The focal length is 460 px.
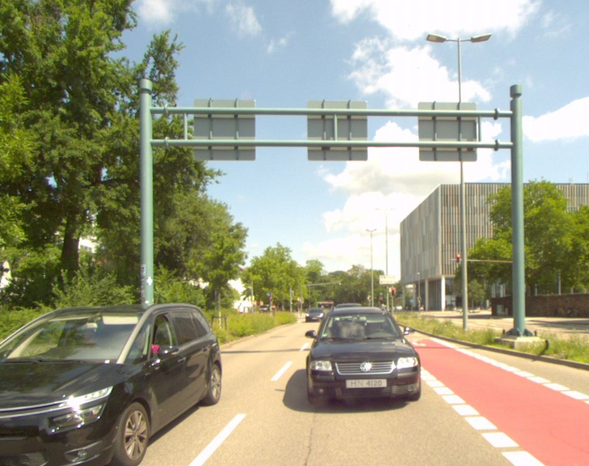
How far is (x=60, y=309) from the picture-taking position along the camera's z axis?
20038 mm

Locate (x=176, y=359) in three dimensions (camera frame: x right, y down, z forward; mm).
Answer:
(-1517, 1643, 5874)

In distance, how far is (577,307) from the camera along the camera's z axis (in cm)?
4081

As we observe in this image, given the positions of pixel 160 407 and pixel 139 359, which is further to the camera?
pixel 139 359

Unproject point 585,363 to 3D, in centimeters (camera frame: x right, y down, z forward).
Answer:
(621, 276, 895)

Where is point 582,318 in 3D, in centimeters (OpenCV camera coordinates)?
(2574, 754, 3815)

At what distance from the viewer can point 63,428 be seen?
383cm

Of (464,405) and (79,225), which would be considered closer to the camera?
(464,405)

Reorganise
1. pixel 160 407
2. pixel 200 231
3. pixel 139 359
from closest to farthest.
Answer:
pixel 160 407, pixel 139 359, pixel 200 231

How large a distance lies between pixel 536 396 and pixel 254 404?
473 centimetres

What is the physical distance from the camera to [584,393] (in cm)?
693

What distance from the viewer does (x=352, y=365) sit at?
606 cm

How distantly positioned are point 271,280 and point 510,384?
2544cm

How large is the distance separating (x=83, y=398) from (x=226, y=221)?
141 feet

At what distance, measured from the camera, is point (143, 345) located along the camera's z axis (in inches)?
205

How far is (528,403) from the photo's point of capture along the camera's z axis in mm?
6533

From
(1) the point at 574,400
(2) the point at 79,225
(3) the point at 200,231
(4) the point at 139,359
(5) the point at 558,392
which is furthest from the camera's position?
(3) the point at 200,231

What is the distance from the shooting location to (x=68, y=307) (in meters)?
20.7

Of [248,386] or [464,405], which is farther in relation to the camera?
[248,386]

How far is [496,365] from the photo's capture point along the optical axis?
34.6 feet

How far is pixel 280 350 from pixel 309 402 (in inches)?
410

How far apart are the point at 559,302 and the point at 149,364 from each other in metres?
47.7

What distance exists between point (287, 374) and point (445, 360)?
4.44 meters
